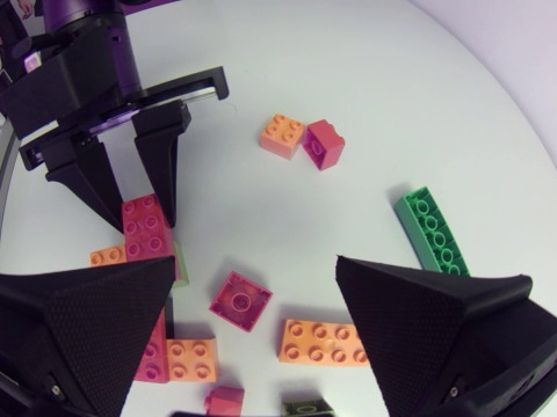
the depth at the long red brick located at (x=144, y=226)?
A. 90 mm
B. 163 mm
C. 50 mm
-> B
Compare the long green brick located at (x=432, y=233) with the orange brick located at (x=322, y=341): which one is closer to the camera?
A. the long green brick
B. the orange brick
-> B
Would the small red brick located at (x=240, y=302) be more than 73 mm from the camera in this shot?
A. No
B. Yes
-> B
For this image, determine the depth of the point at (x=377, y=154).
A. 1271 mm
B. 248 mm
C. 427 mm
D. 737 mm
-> B
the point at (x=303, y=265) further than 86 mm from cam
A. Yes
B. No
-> A
